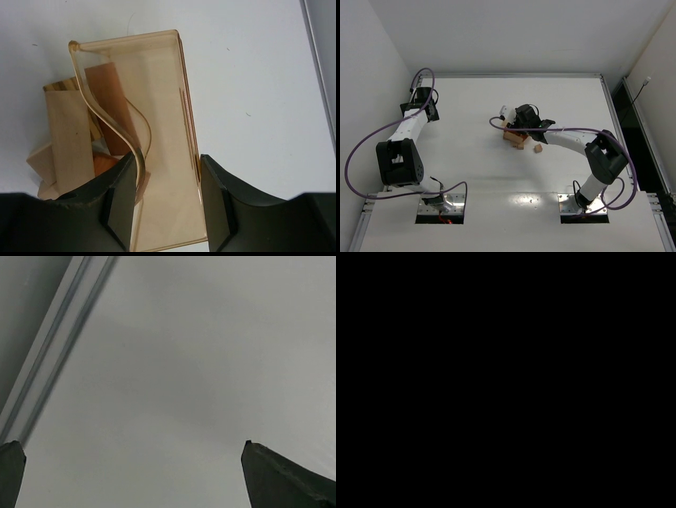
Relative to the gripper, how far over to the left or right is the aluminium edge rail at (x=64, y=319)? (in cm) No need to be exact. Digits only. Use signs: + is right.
-6
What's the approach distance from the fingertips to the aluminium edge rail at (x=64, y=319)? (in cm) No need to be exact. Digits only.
17
